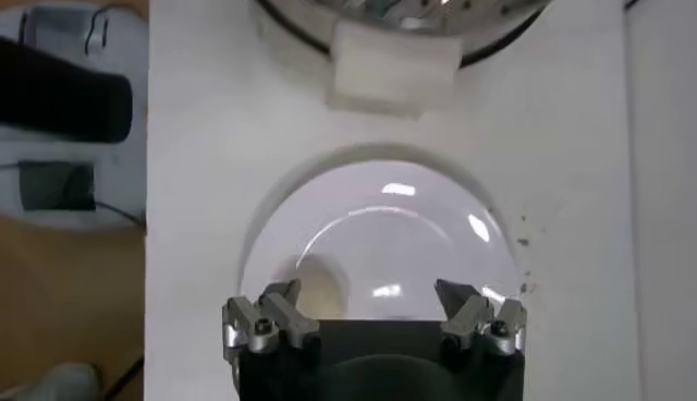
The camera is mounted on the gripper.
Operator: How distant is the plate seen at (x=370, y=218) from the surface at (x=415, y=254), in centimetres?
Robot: Close to 6.7 cm.
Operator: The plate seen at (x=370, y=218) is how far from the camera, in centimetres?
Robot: Maybe 41.2 cm.
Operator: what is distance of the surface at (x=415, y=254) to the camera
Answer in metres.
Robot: The depth is 0.419 m.
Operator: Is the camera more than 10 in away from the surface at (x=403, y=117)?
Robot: yes
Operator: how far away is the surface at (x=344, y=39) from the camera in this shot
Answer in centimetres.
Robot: Depth: 22.3 cm.
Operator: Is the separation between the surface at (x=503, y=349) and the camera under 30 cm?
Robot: yes
